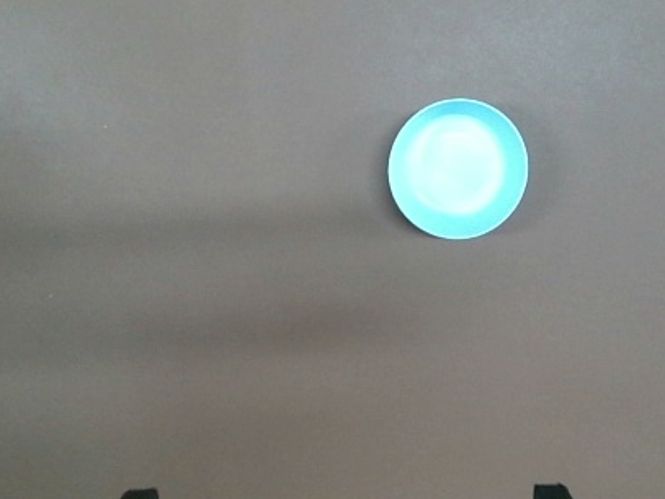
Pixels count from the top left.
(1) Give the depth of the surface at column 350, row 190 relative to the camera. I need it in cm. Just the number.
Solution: 60.1
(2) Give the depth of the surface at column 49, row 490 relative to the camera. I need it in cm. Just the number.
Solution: 71.6
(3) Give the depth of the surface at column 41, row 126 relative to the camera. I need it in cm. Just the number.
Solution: 63.0
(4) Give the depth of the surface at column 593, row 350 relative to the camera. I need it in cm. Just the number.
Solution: 60.0
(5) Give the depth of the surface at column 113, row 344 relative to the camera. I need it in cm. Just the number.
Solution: 66.9
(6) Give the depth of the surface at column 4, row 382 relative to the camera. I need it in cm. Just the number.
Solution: 69.5
